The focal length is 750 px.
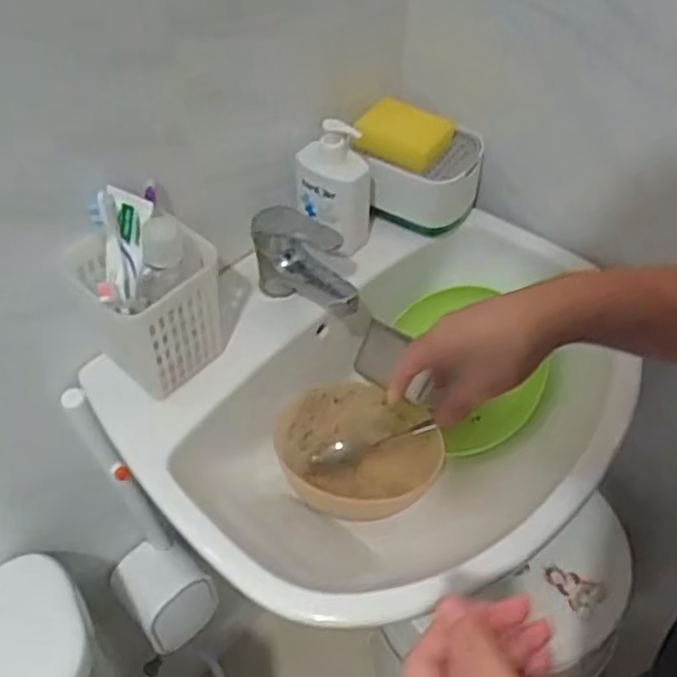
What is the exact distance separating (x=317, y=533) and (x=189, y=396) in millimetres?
184

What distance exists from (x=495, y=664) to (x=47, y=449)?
1.781 feet

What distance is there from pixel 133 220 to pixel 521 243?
0.45 m

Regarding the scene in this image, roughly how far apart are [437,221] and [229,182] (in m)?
0.23

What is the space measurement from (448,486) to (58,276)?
42.6 centimetres

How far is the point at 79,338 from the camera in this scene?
697 mm

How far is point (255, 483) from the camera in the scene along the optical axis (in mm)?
757

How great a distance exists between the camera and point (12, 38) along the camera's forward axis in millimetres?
589

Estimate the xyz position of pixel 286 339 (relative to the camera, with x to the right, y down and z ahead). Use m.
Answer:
(-0.053, 0.001, 0.754)

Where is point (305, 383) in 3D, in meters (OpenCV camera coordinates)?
(-0.035, 0.048, 0.786)

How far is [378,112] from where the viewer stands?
30.31 inches

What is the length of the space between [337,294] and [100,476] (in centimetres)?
36.0

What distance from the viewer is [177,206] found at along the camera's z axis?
828 millimetres

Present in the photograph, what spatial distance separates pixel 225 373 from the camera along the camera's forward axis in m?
0.72

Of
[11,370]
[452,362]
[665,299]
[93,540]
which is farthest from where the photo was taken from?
[93,540]

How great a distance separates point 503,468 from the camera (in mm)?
758

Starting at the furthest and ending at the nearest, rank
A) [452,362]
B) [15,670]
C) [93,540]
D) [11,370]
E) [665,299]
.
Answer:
[93,540]
[15,670]
[11,370]
[452,362]
[665,299]

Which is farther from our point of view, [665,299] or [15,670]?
[15,670]

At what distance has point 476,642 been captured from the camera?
1.211 feet

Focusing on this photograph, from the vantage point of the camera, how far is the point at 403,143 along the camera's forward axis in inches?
31.04

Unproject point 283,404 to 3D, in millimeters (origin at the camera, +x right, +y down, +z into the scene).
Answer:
(-57, 68, 774)

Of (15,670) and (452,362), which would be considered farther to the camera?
(15,670)

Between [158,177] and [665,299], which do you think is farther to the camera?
[158,177]
